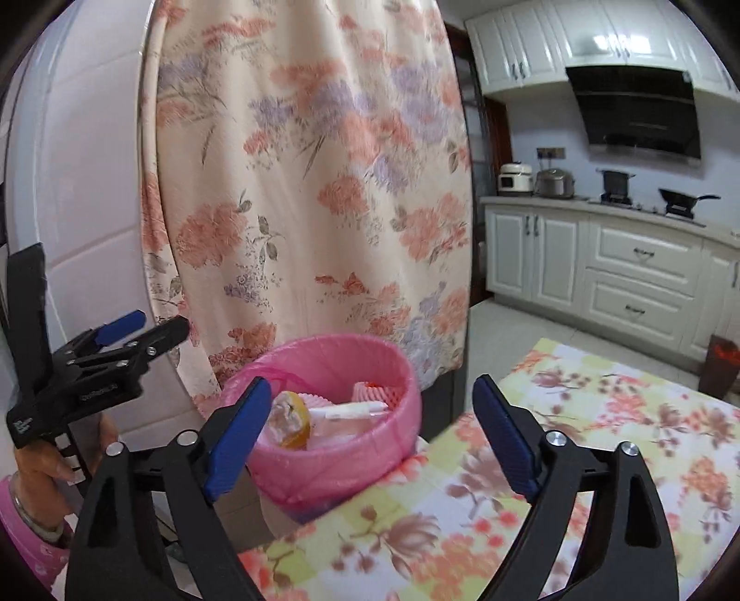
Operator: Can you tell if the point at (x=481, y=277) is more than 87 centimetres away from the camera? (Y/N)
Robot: Y
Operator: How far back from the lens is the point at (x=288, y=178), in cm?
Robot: Around 41.6 centimetres.
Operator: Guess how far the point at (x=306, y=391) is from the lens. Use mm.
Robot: I'd say 414 millimetres.
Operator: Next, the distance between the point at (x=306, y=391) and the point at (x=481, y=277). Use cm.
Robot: Around 196.0 centimetres.
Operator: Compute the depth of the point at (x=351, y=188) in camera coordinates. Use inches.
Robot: Close to 17.1 inches.
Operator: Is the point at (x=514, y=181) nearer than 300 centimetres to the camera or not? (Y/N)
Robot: Y
